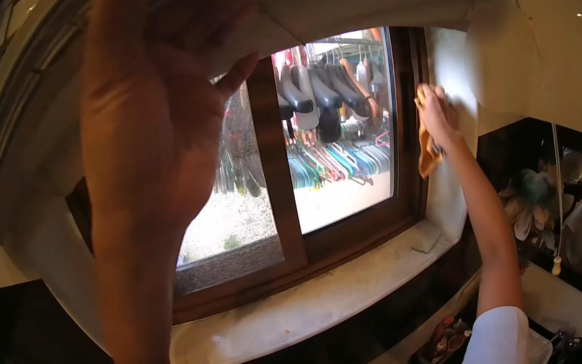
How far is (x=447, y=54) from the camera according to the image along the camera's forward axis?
1.134 feet

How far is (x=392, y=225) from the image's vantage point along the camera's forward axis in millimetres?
524

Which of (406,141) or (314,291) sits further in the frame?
(406,141)

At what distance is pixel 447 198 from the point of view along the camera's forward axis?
18.77 inches

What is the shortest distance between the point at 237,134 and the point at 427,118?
32.6 centimetres

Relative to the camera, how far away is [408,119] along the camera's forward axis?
0.46 metres

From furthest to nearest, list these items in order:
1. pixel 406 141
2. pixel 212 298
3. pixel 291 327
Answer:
pixel 406 141
pixel 212 298
pixel 291 327

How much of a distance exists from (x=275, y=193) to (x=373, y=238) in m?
0.28

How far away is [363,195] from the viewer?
0.96m

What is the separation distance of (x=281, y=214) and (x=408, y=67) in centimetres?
38.8

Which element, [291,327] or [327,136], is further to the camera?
[327,136]

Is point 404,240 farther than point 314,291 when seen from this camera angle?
Yes

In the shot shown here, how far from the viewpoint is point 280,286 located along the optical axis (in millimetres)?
434

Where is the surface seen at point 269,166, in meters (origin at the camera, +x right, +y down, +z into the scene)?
(-0.033, -0.023, 0.356)

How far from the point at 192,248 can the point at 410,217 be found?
0.50 metres

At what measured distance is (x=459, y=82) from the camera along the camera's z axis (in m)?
0.35

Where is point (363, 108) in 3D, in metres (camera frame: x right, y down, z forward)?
(0.154, -0.159, 0.469)

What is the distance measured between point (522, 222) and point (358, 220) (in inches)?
18.79

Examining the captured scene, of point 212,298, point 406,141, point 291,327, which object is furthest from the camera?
point 406,141

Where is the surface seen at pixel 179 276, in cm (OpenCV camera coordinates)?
(-20.2, 16.7, 36.2)

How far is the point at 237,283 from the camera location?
405 millimetres

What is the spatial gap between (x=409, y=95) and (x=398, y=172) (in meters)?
0.18

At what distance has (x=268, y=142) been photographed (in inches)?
13.65
